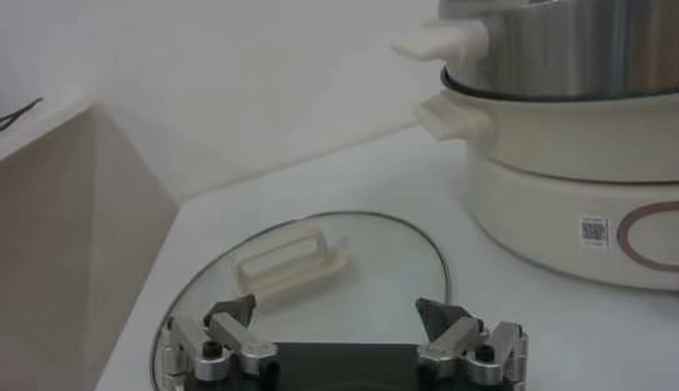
Question: At what distance from the camera does the steamer at pixel x=596, y=33 appear? No need to be exact.
Answer: approximately 22cm

Question: What depth would a depth sensor at the camera report for point x=47, y=9? No need to be exact.
Answer: approximately 55cm

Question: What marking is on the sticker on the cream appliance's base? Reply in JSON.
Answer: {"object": "sticker", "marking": "QR-style code"}

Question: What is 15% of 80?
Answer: 15% of 80 is 12.

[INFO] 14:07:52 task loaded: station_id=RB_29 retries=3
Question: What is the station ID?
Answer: The station ID is RB_29.

Question: Report the depth value at point x=259, y=23. No need to be exact.
Answer: approximately 59cm

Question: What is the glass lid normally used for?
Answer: It is normally used to cover a pot or pan while food cooks.

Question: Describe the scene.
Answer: A round glass lid with a cream handle lies on a white surface, partly behind the two gripper fingers. To the right stands a cream cooking appliance with a metal tier on top. The wall behind is pale and plain.

